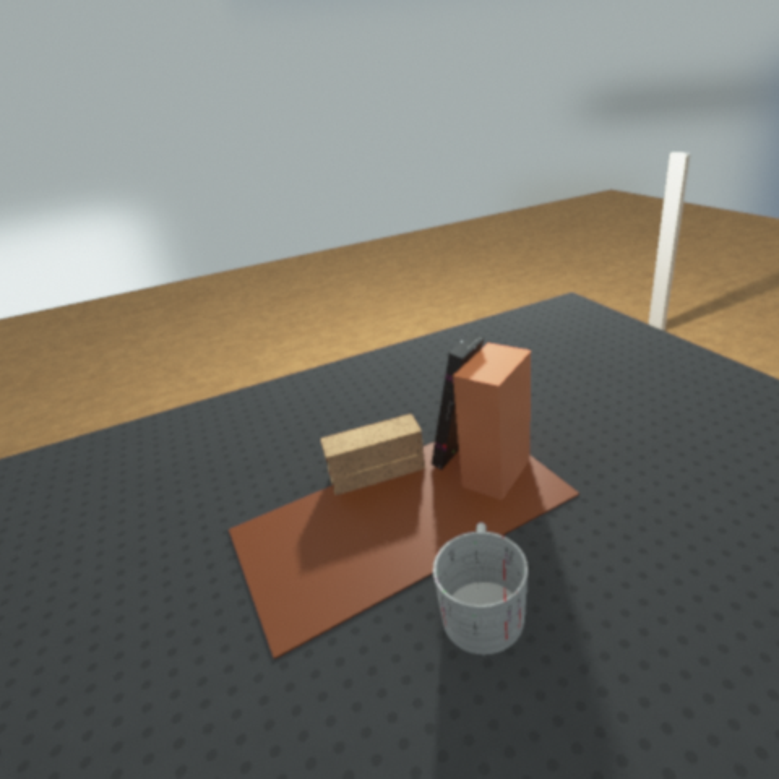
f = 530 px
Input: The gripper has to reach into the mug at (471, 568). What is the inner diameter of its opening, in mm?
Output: 85
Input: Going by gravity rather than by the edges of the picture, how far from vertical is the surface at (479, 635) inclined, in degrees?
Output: 3
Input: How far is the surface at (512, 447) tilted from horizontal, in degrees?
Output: 90
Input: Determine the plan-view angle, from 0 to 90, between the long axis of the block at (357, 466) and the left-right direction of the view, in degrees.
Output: 16
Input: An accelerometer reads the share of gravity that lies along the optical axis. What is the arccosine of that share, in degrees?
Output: 60
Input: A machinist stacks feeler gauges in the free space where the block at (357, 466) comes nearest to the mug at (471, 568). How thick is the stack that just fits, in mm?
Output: 177
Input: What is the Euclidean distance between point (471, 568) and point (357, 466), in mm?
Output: 224
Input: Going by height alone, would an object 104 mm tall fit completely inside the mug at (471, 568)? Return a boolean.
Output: False
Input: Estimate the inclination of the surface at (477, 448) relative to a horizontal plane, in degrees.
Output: 90
